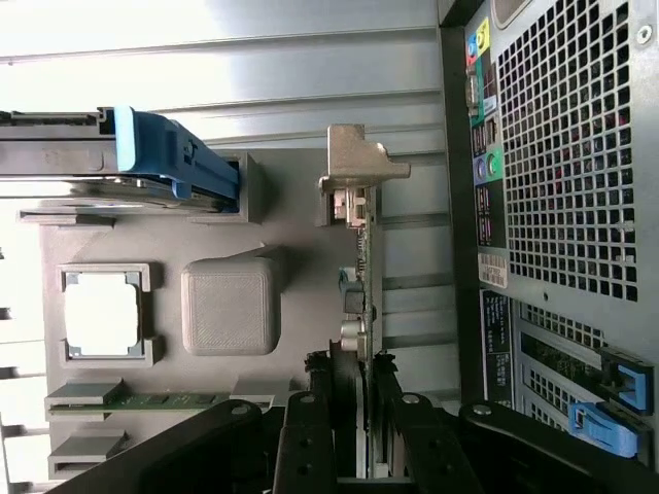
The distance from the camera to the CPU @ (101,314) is 0.24 meters.
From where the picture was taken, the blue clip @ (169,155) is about 0.11 meters away.
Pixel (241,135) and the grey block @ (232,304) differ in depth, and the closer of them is the grey block @ (232,304).
